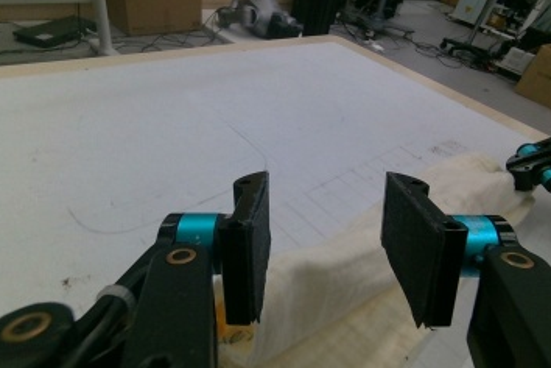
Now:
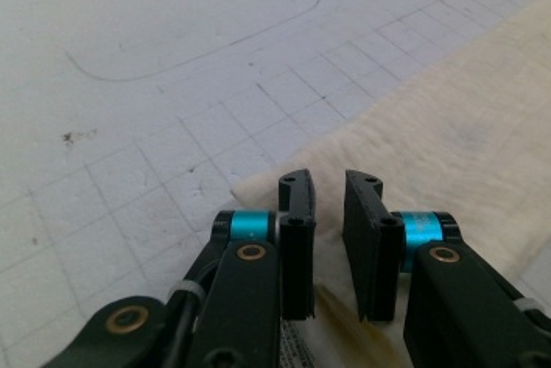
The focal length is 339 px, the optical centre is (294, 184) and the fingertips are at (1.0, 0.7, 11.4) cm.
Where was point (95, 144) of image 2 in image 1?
[89, 288]
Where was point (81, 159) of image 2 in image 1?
[77, 301]
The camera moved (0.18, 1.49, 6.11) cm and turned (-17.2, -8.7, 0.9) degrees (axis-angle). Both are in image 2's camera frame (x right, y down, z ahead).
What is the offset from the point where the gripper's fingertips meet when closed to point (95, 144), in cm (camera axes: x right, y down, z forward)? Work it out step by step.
Match in image 1: (89, 288)
Lens distortion: small
With the camera's turn undone = (89, 288) rotated by (17.2, 8.7, -0.9) degrees = (162, 182)
Shift in x = 162 - 95 = 67 px
Pixels from centre = 162 - 294 = -132 px
Depth = (focal length × move right - pixels from centre × move ahead) / shift = (339 × 0.18 - (-132) × 6.11) / 67 = (61.02 - (-806.52)) / 67 = 867.54 / 67 = 12.9 cm
Right of the camera = (x - centre x) × depth / focal length = (95 - 294) × 12.9 / 339 = -7.6 cm
Down from the camera = (y - centre y) × depth / focal length = (144 - 184) × 12.9 / 339 = -1.5 cm
From the fingertips = (right, down, depth) - fingertips = (-7.6, -1.5, 12.9) - (1.0, 0.7, 11.4) = (-8.6, -2.2, 1.5) cm
Is that point where the fingertips would close? no
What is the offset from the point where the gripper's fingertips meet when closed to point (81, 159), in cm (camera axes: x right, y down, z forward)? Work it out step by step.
Match in image 1: (77, 301)
Lens distortion: small
With the camera's turn undone = (77, 301) rotated by (17.2, 8.7, -0.9) degrees = (154, 193)
Shift in x = 154 - 81 = 73 px
Pixels from centre = 154 - 294 = -140 px
Depth = (focal length × move right - pixels from centre × move ahead) / shift = (339 × 0.18 - (-140) × 6.11) / 73 = (61.02 - (-855.4)) / 73 = 916.42 / 73 = 12.6 cm
Right of the camera = (x - centre x) × depth / focal length = (81 - 294) × 12.6 / 339 = -7.9 cm
Down from the camera = (y - centre y) × depth / focal length = (159 - 184) × 12.6 / 339 = -0.9 cm
From the fingertips = (right, down, depth) - fingertips = (-7.9, -0.9, 12.6) - (1.0, 0.7, 11.4) = (-8.9, -1.6, 1.2) cm
Is that point where the fingertips would close? no
